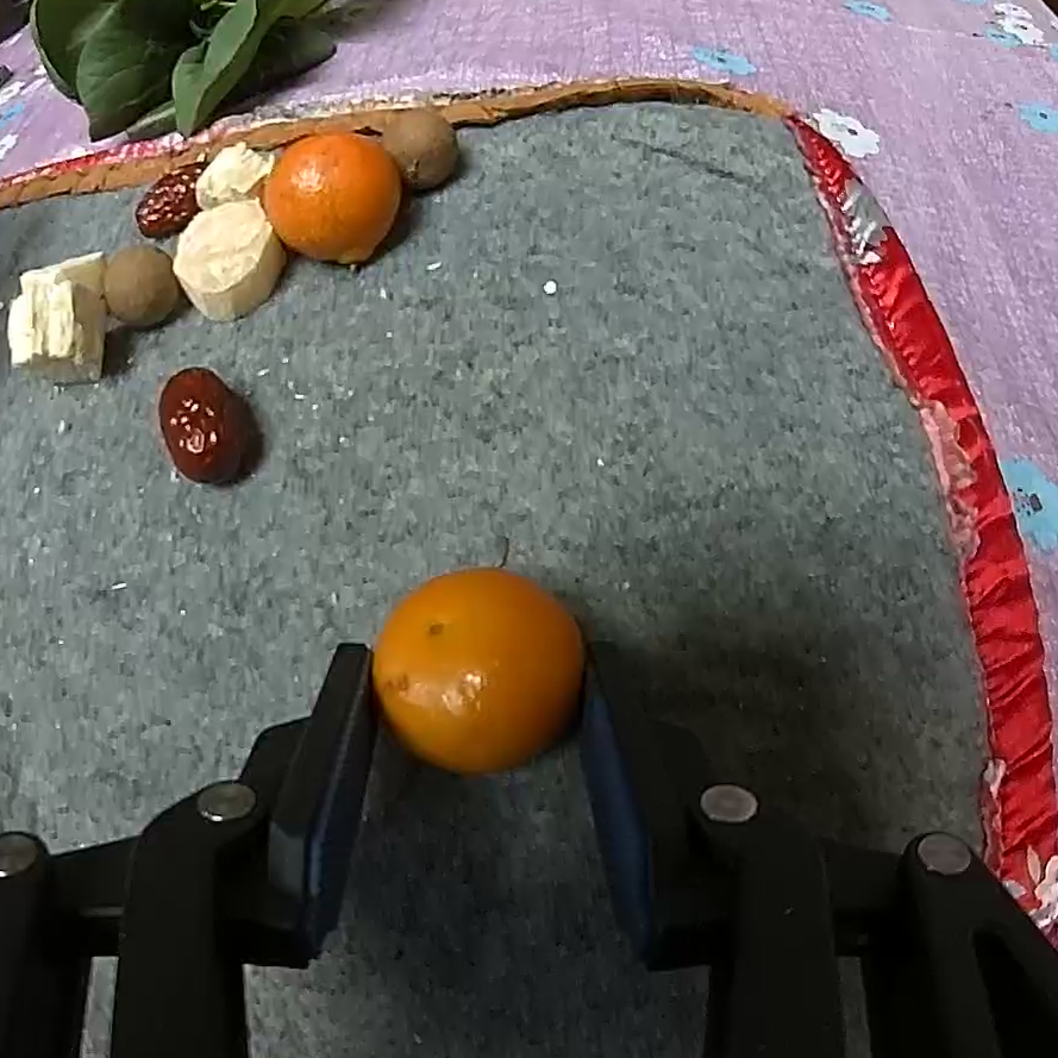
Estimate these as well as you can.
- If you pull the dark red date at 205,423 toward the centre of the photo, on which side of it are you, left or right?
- right
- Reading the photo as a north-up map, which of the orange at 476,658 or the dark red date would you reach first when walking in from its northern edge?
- the dark red date
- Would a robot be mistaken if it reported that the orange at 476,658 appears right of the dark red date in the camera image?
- no
